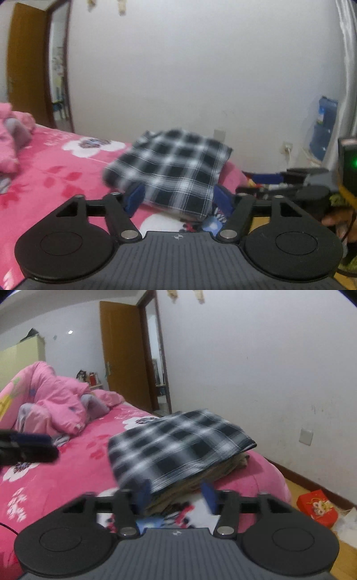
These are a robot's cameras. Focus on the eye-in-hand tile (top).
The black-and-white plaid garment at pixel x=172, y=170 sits 358 millimetres from the camera.
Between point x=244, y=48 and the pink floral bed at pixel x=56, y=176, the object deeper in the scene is point x=244, y=48.
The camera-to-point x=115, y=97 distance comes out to 1364 millimetres.
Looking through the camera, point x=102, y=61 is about 1267 millimetres away.
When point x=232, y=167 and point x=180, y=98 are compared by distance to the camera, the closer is point x=232, y=167.
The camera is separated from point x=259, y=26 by 799 millimetres.
